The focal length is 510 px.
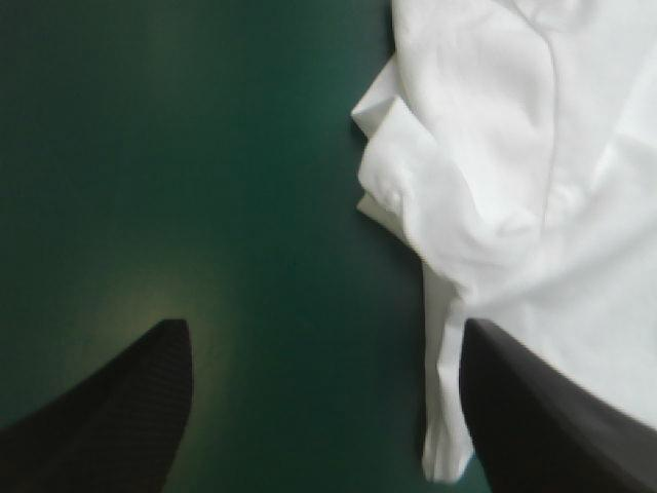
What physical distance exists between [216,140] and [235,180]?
2.4 cm

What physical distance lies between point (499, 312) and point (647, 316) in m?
0.07

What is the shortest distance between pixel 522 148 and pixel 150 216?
0.18 meters

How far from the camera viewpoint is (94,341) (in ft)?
0.83

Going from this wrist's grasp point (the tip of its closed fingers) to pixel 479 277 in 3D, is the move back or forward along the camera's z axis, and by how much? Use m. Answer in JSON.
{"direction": "forward", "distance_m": 0.088}

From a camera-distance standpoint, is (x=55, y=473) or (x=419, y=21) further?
(x=419, y=21)

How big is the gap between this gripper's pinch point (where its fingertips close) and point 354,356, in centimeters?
12.9

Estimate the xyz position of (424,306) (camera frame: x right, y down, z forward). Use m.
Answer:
(0.048, 0.041, 0.245)

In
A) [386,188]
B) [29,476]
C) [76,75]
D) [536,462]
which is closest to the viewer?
[29,476]

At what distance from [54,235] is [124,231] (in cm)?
3.6

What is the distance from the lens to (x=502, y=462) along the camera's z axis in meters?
0.10

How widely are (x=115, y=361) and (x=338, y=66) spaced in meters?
0.21

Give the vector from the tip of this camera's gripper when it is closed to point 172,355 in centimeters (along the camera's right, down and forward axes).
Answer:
(-3.3, -0.4, -1.5)

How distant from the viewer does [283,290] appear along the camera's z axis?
251 mm

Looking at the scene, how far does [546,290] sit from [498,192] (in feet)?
0.16

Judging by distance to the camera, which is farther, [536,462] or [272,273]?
[272,273]

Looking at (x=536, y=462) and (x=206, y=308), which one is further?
(x=206, y=308)

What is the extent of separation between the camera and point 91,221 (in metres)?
0.26

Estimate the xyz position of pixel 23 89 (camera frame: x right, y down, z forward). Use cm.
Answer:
(-16.2, -7.1, 27.6)

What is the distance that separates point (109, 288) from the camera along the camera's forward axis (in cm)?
25.7

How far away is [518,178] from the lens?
23.4cm

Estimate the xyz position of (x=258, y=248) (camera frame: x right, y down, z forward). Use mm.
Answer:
(-33, 14, 254)

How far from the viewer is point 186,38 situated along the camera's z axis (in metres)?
0.27

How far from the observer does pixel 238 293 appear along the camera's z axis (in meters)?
0.25

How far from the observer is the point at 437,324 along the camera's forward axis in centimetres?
23.4

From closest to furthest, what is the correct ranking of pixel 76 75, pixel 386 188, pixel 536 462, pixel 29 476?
1. pixel 29 476
2. pixel 536 462
3. pixel 386 188
4. pixel 76 75

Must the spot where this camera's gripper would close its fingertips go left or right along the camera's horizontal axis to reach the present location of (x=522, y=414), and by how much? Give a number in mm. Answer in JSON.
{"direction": "right", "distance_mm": 32}
